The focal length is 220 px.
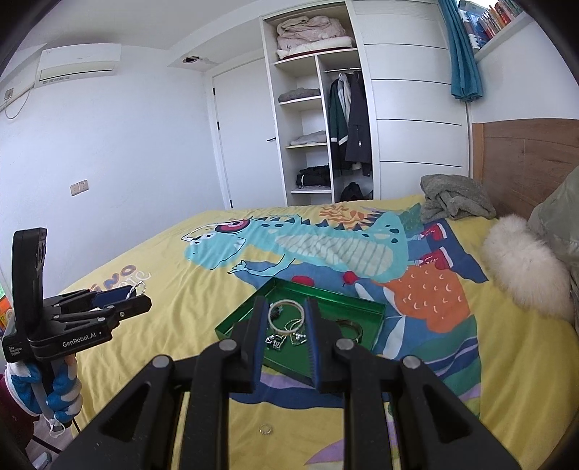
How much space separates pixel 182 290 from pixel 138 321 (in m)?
0.173

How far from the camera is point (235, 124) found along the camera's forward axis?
88.97 inches

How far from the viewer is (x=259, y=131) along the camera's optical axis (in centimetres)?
219.0

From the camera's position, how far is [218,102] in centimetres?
220.4

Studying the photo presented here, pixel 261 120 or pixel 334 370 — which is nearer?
pixel 334 370

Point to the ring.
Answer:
[266,429]

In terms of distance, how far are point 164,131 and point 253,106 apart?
3.266 ft

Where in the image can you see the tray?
(347, 304)

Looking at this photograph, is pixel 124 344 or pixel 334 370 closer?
pixel 334 370

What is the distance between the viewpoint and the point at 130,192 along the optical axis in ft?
5.239

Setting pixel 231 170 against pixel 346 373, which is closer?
pixel 346 373

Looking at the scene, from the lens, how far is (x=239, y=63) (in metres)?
1.879

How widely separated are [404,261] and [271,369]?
48.3cm

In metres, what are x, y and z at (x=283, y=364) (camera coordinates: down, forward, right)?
(0.224, 0.368, -0.006)

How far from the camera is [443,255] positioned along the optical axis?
50.9 cm

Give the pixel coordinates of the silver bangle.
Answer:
(139,288)

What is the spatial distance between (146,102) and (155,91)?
0.590ft

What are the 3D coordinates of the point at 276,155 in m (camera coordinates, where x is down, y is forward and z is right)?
(-0.944, 2.244, -0.106)

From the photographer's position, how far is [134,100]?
1396mm

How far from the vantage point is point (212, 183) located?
256.6cm
